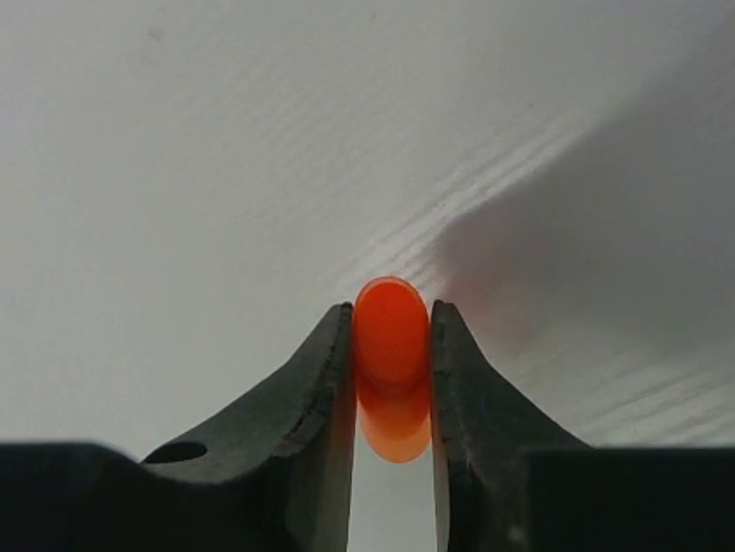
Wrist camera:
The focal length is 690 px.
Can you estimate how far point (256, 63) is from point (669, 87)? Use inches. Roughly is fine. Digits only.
4
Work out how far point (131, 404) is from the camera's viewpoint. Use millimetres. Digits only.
236
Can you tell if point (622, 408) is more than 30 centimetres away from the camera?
no
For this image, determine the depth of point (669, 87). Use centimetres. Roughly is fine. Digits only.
13
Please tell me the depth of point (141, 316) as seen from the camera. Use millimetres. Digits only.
219
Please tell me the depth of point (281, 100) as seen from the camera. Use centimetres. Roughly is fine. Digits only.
17
